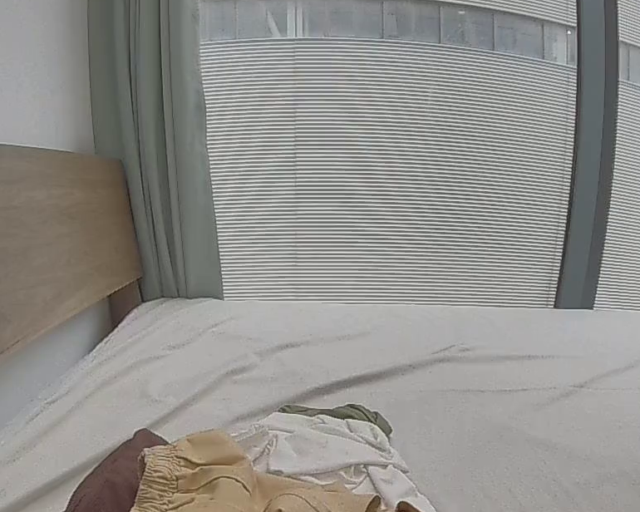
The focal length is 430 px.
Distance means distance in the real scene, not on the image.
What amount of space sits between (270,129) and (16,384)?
3.622 feet

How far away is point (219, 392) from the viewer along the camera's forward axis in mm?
731

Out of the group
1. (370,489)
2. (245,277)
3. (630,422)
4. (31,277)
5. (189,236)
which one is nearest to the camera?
(370,489)

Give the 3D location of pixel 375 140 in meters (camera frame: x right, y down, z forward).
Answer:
(0.188, -0.402, 1.510)

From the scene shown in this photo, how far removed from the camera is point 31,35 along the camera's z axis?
36.50 inches

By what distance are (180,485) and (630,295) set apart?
6.034 ft

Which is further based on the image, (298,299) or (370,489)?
(298,299)

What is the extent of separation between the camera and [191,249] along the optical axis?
1.385 meters

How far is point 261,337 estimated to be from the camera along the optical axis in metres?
1.039

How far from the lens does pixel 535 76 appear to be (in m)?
1.512

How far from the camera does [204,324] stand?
112.6cm

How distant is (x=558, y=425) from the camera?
2.089ft

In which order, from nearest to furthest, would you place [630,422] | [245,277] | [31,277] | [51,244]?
[630,422] < [31,277] < [51,244] < [245,277]

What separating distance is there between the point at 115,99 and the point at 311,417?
3.920ft

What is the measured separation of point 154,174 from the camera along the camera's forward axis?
131.4cm

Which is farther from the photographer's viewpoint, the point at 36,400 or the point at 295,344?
the point at 295,344

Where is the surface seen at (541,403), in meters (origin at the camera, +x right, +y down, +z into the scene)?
(0.414, 0.253, 0.713)

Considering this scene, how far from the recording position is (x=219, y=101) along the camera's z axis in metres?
1.465

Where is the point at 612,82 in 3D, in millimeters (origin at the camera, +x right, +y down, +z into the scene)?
(1031, -674, 1390)

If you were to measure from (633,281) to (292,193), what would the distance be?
4.492ft

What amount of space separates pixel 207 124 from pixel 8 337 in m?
1.003

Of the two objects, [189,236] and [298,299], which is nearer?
[189,236]

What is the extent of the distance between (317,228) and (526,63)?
3.223ft
